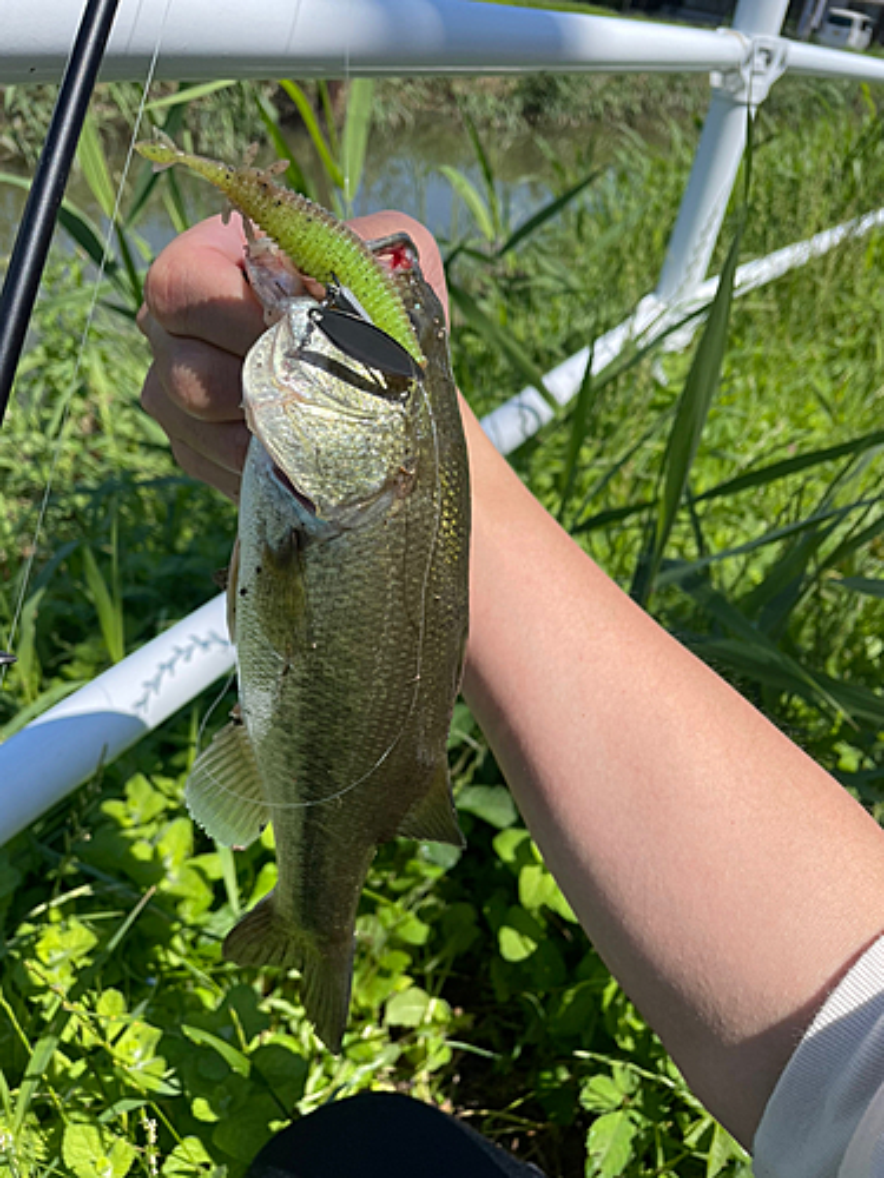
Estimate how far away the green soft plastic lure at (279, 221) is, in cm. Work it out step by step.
Opposite edges: (137, 143), (424, 360)
Real span ≈ 8.3 cm
Span in pixels = √((424 − 137)² + (360 − 143)²) = 360 px
Focal length ≈ 1080 px
Depth = focal length × real span / span in pixels = 1080 × 8.3 / 360 = 24.9 cm
